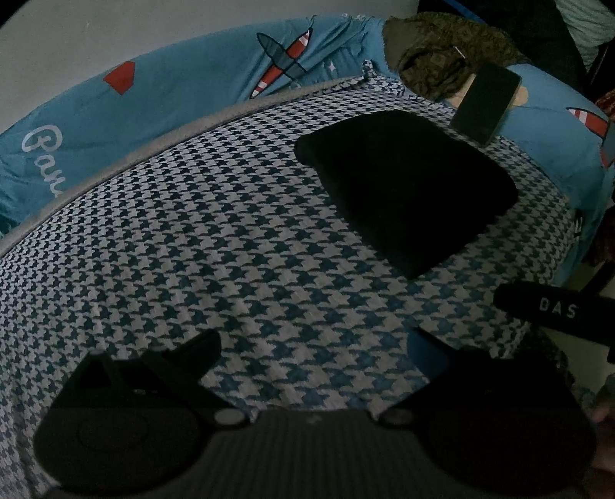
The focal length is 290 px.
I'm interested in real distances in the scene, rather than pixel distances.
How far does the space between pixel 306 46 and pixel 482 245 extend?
0.480 meters

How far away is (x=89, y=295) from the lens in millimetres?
238

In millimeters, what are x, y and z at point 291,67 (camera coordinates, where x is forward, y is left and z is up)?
(446, 46, 382)

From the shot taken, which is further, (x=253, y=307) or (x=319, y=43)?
(x=319, y=43)

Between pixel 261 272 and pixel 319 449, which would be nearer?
pixel 319 449

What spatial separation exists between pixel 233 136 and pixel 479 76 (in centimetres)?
40.7

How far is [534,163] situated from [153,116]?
62.3 centimetres

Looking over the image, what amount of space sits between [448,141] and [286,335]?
27.7 centimetres

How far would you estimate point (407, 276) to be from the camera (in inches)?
9.20

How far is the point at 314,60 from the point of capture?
18.02 inches

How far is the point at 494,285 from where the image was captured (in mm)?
237

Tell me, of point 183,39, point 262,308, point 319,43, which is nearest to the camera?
point 262,308

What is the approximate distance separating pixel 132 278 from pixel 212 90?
0.344 meters

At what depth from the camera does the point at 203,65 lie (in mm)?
367

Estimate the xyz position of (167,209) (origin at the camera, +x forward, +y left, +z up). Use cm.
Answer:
(30.1, 17.1, 7.2)

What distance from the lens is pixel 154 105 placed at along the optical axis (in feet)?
1.171

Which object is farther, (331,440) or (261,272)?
(261,272)

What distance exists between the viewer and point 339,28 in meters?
0.441

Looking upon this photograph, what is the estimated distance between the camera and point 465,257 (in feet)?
0.824

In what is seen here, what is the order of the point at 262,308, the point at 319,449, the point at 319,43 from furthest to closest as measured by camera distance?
1. the point at 319,43
2. the point at 262,308
3. the point at 319,449

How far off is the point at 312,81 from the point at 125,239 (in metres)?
0.448

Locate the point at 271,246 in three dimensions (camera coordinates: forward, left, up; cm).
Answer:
(26.6, 4.0, 2.4)

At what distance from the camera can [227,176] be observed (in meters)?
0.329
